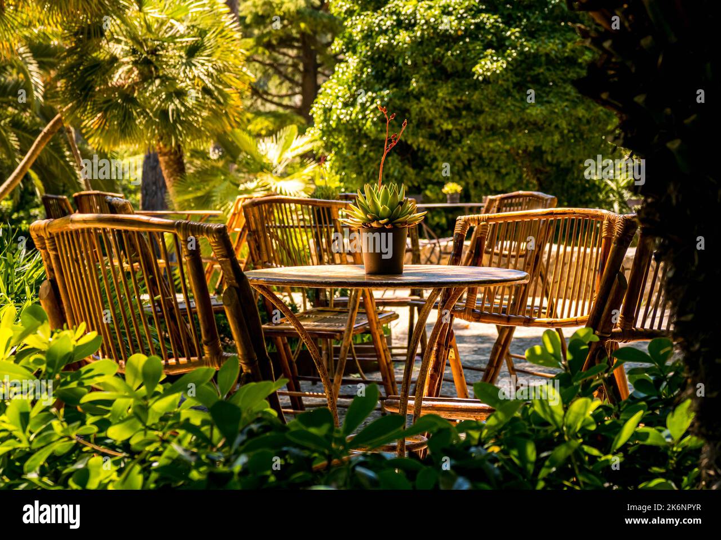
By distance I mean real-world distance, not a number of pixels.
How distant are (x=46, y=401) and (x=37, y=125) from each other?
15800mm

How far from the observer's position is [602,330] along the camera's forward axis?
2399 mm

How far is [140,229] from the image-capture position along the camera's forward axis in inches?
79.4

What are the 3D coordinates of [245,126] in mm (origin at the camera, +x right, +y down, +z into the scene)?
(-1879, -2335, 12222)

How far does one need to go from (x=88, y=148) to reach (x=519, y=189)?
9.83 meters

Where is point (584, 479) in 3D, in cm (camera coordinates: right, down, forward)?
(30, 28, 99)

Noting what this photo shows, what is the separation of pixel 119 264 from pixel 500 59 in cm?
1195

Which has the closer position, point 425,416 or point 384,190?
point 425,416

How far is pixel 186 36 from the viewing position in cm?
997

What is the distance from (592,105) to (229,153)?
6822 mm

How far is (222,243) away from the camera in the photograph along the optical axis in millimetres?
1943

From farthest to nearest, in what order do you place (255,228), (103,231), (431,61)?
(431,61) > (255,228) > (103,231)

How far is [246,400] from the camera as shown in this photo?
1.01 metres

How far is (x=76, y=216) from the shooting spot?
6.89 feet

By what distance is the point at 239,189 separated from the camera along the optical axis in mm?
11410

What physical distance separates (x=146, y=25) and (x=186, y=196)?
2574mm

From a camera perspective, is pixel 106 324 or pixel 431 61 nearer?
pixel 106 324

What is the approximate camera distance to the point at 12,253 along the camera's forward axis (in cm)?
522

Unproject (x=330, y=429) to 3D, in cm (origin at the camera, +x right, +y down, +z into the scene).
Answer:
(-4, 20, 95)

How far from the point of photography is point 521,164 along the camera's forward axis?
588 inches

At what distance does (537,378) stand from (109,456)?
13.4ft
